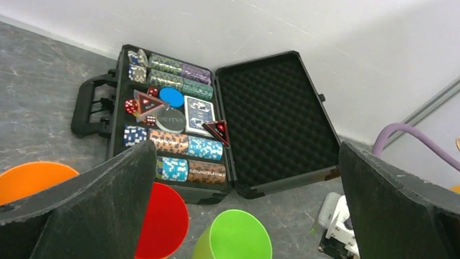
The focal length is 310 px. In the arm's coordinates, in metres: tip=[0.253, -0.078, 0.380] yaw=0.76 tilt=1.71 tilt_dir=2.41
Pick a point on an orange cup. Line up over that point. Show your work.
Orange cup: pixel (30, 177)
Spot straight below the gripper: below the image
Error right in the image: about -0.116 m
Error up in the image: about 0.078 m
Image right, in the arm's axes = (cos(yaw), sin(yaw)) = (cos(0.76), sin(0.76)) = (0.725, 0.689)
Image up, in the arm's axes = (-sin(yaw), cos(yaw)) = (-0.689, 0.725)
Move = error right * image right + error up * image up = -0.116 * (0.725, 0.689) + 0.078 * (-0.689, 0.725) = (-0.138, -0.023) m
New position = tip + move = (0.253, -0.078) + (-0.138, -0.023) = (0.115, -0.101) m
Length of the move = sqrt((-0.138)^2 + (-0.023)^2) = 0.140 m
Lined up already (within 0.02 m)? 0.140 >= 0.02, so no
